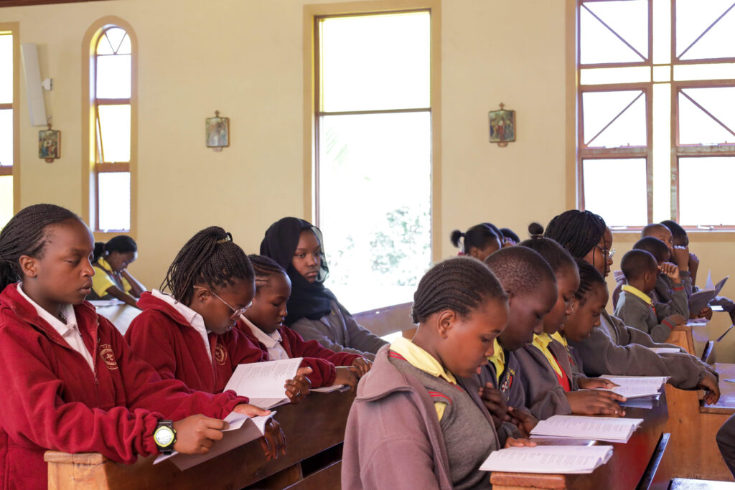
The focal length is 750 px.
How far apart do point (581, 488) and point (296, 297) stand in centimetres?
214

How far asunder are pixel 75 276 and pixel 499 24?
725 cm

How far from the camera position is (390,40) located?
884cm

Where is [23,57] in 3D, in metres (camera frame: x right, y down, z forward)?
(-4.42, -2.41, 9.62)

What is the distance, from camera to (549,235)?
12.2ft

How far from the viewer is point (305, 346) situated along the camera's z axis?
10.3 feet

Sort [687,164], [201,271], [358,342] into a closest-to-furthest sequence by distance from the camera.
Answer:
[201,271] < [358,342] < [687,164]

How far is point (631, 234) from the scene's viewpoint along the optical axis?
8.13m

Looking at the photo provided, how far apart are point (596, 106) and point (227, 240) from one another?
6612mm

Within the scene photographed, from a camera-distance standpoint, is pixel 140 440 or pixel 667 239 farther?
pixel 667 239

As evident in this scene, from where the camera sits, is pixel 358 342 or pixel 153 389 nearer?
pixel 153 389

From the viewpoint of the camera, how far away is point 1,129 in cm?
1006

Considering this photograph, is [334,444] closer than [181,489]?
No

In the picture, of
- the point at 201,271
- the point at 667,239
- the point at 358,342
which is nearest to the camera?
the point at 201,271

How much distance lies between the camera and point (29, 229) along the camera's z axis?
208 centimetres

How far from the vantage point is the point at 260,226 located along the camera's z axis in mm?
9148

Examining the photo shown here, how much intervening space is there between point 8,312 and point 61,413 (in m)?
0.33

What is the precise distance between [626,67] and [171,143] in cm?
549

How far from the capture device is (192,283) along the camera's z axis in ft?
8.63

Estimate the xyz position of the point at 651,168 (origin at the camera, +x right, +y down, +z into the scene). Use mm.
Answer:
(3118, -836, 8234)

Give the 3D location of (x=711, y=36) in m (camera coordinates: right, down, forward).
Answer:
(3.76, -2.28, 8.19)

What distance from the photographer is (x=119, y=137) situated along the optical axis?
9727 millimetres

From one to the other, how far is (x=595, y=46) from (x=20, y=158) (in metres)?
7.31
